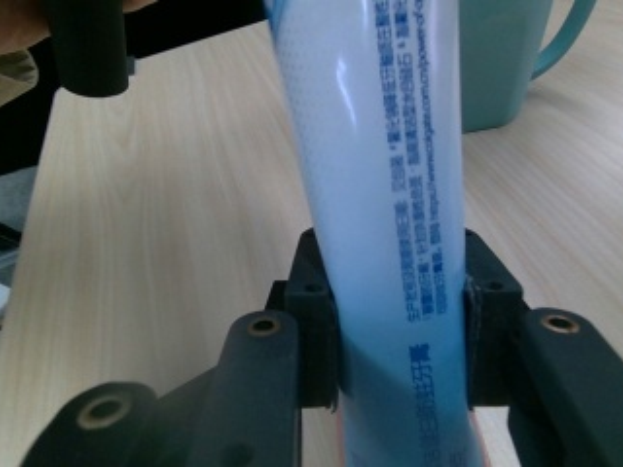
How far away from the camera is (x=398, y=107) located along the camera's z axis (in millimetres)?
68

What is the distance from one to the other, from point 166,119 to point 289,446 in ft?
1.21

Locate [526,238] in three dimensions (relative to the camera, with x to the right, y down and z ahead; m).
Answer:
(0.113, 0.003, 0.212)

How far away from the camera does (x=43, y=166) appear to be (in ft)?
1.20

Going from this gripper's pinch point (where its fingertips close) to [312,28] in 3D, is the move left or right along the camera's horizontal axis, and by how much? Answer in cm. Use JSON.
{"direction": "left", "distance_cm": 1.8}

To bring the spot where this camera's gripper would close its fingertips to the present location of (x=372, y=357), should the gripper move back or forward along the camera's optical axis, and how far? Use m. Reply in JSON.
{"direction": "back", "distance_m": 0.031}

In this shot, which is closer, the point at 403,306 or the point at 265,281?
the point at 403,306

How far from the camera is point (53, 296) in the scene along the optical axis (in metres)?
0.26

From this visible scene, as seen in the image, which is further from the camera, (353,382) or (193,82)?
(193,82)

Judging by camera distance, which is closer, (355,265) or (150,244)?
(355,265)

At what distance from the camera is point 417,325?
3.03 inches

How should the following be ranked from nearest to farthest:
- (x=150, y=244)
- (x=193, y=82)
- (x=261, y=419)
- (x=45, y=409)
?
(x=261, y=419), (x=45, y=409), (x=150, y=244), (x=193, y=82)

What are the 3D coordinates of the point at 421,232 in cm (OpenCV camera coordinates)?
(2.0, 0.0, 7.3)

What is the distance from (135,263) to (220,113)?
0.514 feet

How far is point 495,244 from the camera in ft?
0.70

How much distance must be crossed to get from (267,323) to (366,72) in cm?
4.6

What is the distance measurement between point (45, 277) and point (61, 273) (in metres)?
0.01

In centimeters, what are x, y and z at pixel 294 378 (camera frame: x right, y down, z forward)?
(-0.2, 2.1, 6.1)

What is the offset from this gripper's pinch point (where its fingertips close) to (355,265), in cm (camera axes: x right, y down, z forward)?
(-1.0, -0.3, -3.3)

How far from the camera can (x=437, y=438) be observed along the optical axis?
8.2cm

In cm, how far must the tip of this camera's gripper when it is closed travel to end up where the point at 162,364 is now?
14.7

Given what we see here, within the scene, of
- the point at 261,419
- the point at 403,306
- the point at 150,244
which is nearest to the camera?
the point at 261,419

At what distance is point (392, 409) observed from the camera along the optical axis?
0.268 ft

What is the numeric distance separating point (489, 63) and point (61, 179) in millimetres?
322

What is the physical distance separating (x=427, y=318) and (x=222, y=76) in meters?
0.38

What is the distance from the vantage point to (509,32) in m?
0.22

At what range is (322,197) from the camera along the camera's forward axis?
3.12 inches
